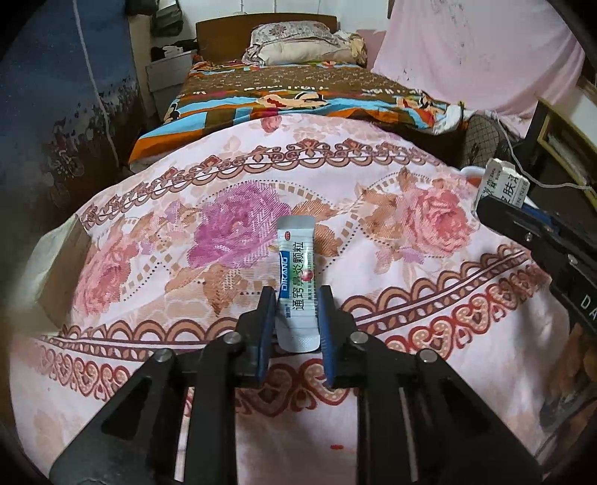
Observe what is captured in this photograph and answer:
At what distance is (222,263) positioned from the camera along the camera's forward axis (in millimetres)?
135

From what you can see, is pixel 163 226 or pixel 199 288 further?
pixel 163 226

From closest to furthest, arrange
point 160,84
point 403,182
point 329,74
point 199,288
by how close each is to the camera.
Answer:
1. point 199,288
2. point 403,182
3. point 329,74
4. point 160,84

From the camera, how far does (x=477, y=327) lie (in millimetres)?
100

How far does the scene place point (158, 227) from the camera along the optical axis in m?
0.165

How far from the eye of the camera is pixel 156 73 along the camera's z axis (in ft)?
4.253

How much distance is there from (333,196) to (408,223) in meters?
0.067

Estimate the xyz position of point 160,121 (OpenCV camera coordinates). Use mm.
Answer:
(-1236, -1068, 1649)

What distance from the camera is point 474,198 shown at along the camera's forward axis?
183mm

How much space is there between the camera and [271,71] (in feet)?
3.954

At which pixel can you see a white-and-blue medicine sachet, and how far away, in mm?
(297, 284), 124 mm

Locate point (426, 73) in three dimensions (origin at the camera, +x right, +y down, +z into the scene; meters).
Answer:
(0.829, -1.030, 0.981)

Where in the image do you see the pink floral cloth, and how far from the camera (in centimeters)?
(231, 194), 18.0 centimeters

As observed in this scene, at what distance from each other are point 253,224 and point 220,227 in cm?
2.6

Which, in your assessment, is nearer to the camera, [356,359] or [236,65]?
[356,359]

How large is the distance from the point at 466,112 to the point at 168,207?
1.036m

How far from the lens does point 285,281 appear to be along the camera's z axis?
0.408ft

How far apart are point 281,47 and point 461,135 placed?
1.537m

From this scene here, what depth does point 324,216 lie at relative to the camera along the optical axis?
0.568 ft
